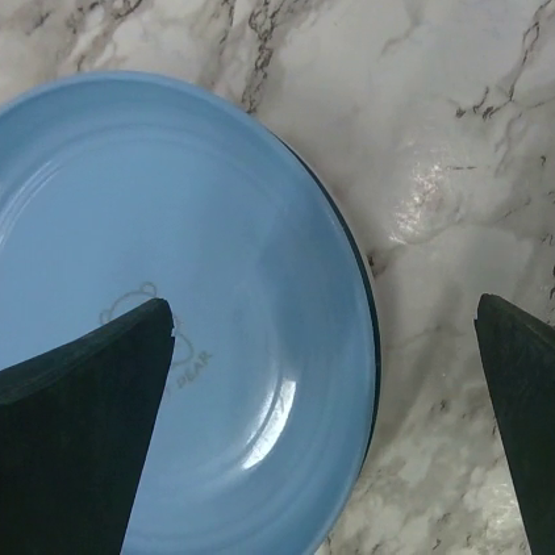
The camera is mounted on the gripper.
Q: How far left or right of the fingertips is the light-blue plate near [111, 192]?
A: 8 cm left.
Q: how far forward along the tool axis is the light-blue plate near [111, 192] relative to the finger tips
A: Around 6 cm.
